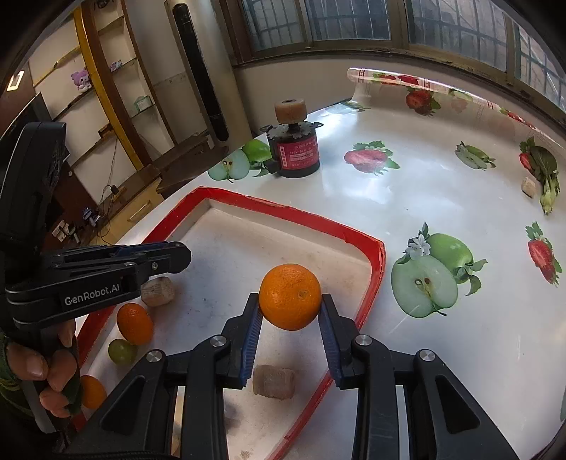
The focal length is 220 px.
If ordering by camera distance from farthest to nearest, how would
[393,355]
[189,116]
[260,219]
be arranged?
[189,116] → [260,219] → [393,355]

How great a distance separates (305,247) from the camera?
0.182m

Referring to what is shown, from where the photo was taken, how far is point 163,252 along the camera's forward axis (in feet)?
0.480

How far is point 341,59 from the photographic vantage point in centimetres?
91.4

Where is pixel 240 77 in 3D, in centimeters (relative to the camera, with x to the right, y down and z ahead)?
(-42.8, -146.2, 146.9)

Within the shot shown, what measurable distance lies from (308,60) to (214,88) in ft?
2.458

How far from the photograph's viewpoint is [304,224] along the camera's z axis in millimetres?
176

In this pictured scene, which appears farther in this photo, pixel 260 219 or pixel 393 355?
pixel 260 219

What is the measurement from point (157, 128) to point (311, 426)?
2.087 m

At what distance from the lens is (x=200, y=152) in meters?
1.237

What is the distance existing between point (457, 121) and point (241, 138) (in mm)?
1800

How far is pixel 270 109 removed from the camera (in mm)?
1588

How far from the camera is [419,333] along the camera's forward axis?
123 mm

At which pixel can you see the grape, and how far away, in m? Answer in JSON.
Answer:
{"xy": [122, 349], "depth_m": 0.126}

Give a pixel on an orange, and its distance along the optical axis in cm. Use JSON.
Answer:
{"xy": [290, 295], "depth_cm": 10.4}

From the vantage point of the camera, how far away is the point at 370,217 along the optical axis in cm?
19.5

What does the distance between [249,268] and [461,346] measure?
7.13 inches

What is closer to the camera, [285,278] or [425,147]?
[285,278]

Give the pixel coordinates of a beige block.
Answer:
[529,184]

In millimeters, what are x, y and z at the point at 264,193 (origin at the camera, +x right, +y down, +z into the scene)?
(-29, -59, 248)
